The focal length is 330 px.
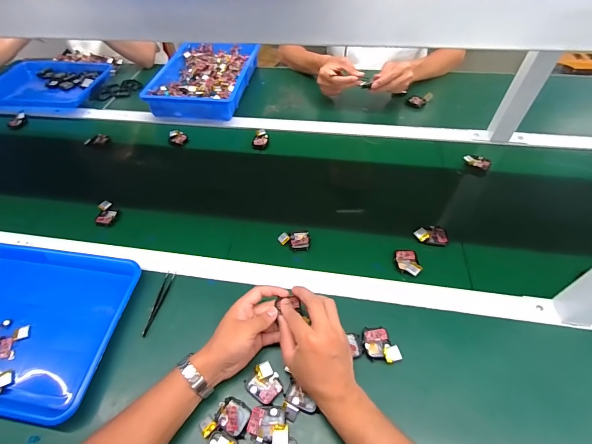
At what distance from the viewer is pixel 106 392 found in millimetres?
427

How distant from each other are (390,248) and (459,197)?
16.39 inches

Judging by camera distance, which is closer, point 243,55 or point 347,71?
point 347,71

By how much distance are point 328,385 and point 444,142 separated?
0.670m

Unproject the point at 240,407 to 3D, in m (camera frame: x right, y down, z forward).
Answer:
(-0.074, 0.243, 0.424)

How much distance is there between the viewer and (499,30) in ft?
0.928

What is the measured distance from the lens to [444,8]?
0.893 ft

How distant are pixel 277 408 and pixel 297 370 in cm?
6.7

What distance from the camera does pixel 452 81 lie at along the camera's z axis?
944mm

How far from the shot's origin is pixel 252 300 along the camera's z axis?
1.506 feet

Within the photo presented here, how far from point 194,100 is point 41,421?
0.710 m

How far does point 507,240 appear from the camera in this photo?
0.847m

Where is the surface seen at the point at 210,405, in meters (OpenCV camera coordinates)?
(-0.114, 0.243, 0.425)

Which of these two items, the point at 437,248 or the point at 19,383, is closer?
the point at 19,383

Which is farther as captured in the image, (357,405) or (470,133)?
(470,133)

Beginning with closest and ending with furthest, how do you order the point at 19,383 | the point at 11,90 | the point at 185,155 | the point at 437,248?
the point at 19,383
the point at 437,248
the point at 185,155
the point at 11,90

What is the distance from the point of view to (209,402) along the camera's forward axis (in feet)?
1.400

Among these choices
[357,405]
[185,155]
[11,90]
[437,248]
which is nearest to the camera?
[357,405]

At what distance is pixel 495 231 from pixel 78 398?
92.0cm

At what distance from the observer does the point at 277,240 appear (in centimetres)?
59.8

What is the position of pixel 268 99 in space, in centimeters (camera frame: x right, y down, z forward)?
(-8.0, -33.4, 91.4)

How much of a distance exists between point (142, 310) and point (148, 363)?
0.079m

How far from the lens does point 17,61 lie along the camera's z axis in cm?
98.1
